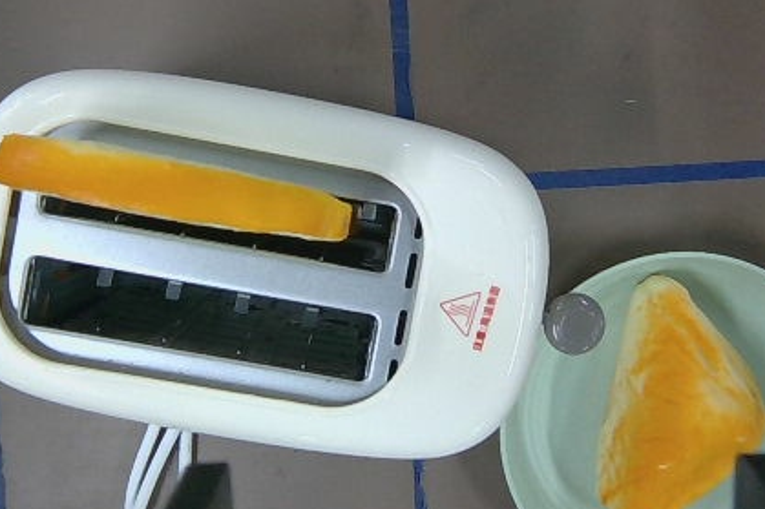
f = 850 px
**Treated as a south-up map, would the button seen at 572,327 lie to the south of the toaster?**
no

**In a top-to-bottom list of what's in the photo, would the toaster be placed after the button seen at 572,327?**
no

